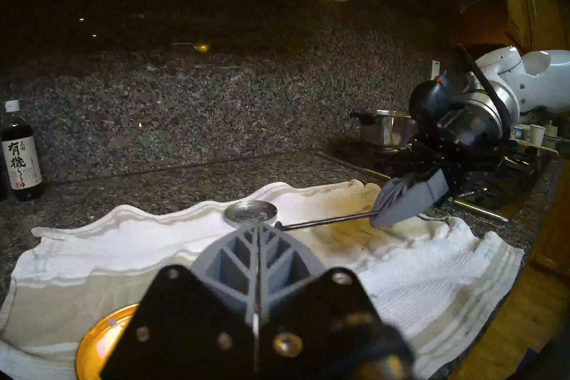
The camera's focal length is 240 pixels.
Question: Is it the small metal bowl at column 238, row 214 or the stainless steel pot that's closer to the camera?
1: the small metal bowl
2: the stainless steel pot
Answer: 1

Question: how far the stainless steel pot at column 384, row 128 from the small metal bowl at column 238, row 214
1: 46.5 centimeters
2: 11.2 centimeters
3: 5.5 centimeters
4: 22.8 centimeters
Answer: 1

